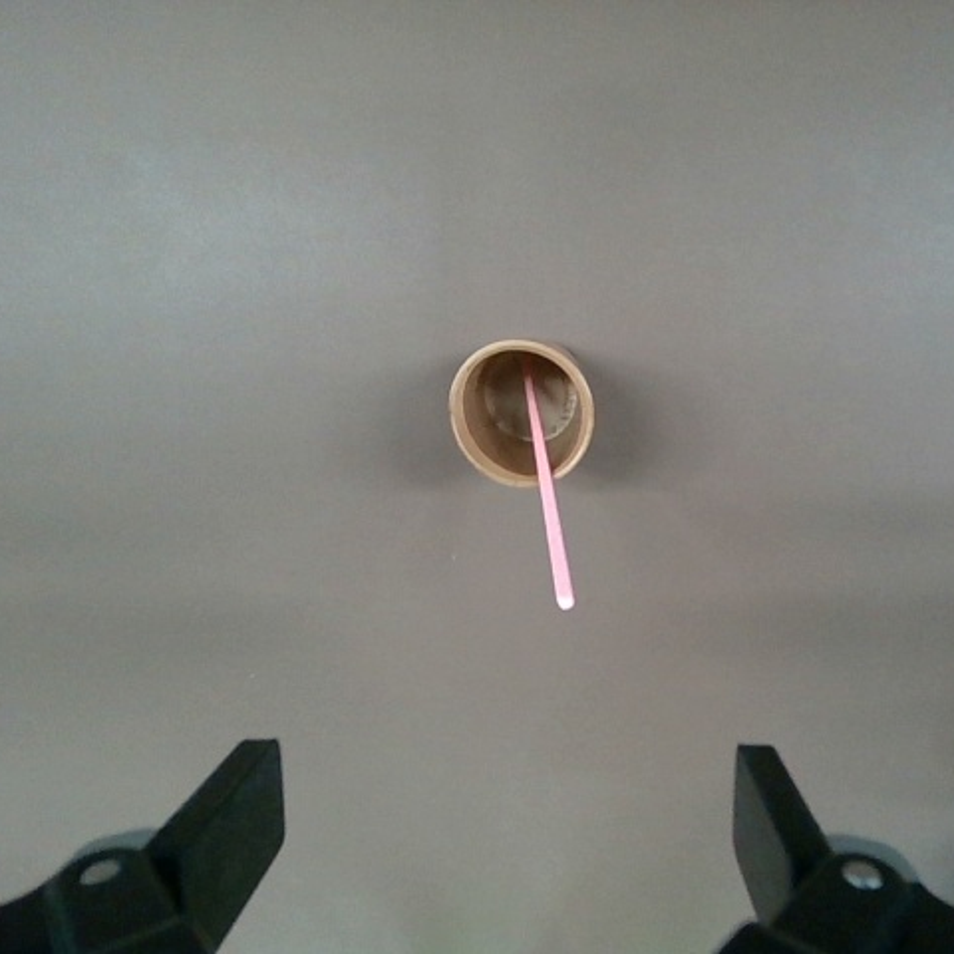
Question: how far is the pink chopstick in front of gripper along the direction its pointing
Give it in cm.
Answer: 21.5

Question: Right or left: which way to slide the gripper toward the pink chopstick?
Answer: right

